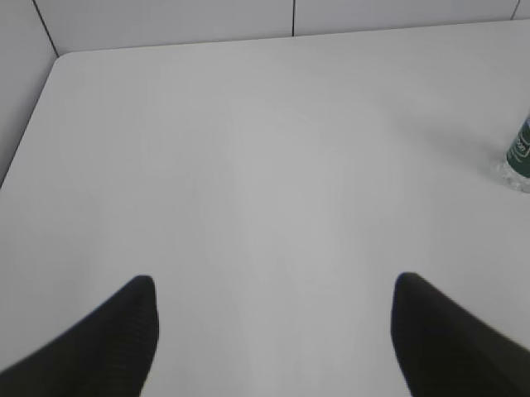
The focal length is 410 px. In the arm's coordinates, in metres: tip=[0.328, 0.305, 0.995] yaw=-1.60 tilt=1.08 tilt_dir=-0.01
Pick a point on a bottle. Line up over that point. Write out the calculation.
Bottle: at (520, 158)
Where the gripper would land: below the image
Gap right in the image ≈ 0.264 m
Gap up in the image ≈ 0.266 m
Image right, in the arm's axes = (cos(yaw), sin(yaw)) = (cos(-1.60), sin(-1.60)) = (-0.029, -1.000)
Image up, in the arm's axes = (-sin(yaw), cos(yaw)) = (1.000, -0.029)
Move = gap right · image right + gap up · image up = 0.264 · (-0.029, -1.000) + 0.266 · (1.000, -0.029) = (0.258, -0.272) m
Goal = tip + move = (0.328, 0.305) + (0.258, -0.272) = (0.586, 0.033) m
Distance to move = √(0.258² + (-0.272)²) = 0.375 m
Lined up before moving (within 0.02 m)? 0.375 ≥ 0.02, so no
